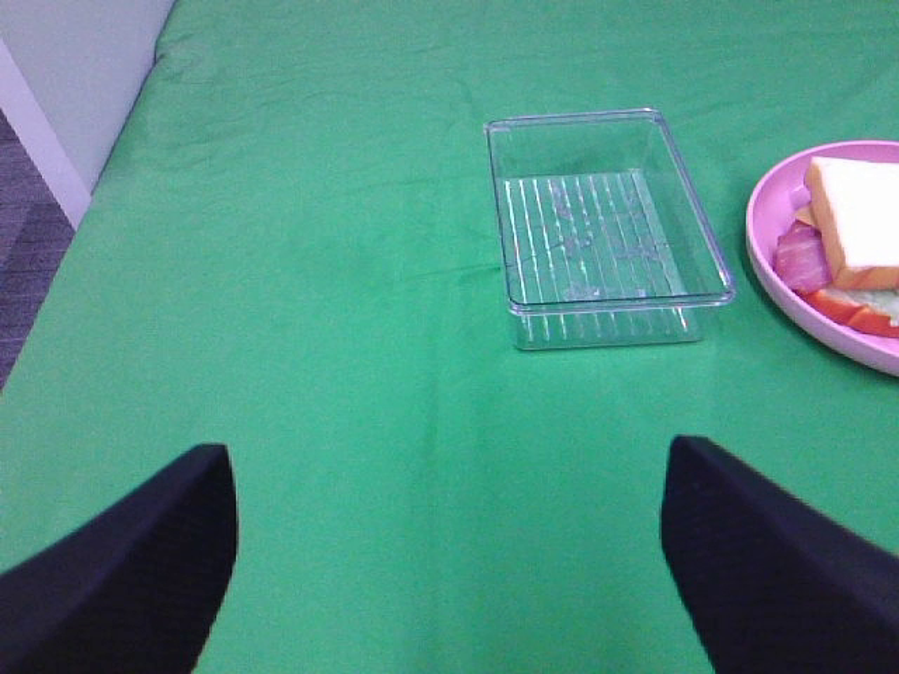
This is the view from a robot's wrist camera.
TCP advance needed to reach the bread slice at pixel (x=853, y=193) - 33.3 centimeters
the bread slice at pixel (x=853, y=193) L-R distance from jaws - right: 26.1 centimeters
